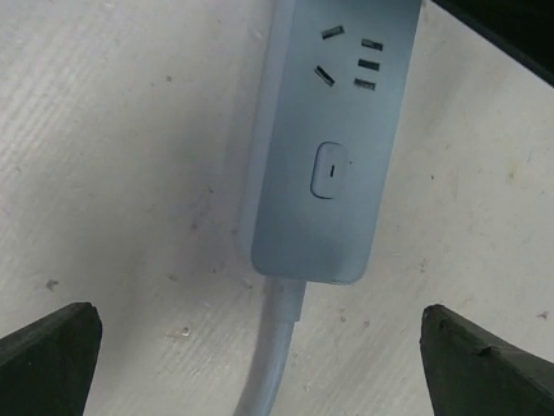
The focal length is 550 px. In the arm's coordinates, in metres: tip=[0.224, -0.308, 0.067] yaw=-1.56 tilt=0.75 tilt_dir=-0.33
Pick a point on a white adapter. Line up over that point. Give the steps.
White adapter: at (345, 18)
Spot straight below the gripper: (216, 268)
Offset right in the picture ~ 0.037 m
Offset up in the picture ~ 0.085 m
Picture right, in the arm's axes = (cos(yaw), sin(yaw)) = (cos(-1.56), sin(-1.56)) = (0.011, -1.000)
Picture up, in the arm's axes = (-sin(yaw), cos(yaw)) = (1.000, 0.011)
Move = offset right * picture right + offset up * picture up = 0.037 * (0.011, -1.000) + 0.085 * (1.000, 0.011) = (0.085, -0.036) m
Goal = tip + move = (0.224, -0.308) + (0.085, -0.036) = (0.309, -0.344) m
Distance to move = sqrt(0.085**2 + (-0.036)**2) = 0.092 m
Lined up already (within 0.02 m)? 0.092 >= 0.02, so no
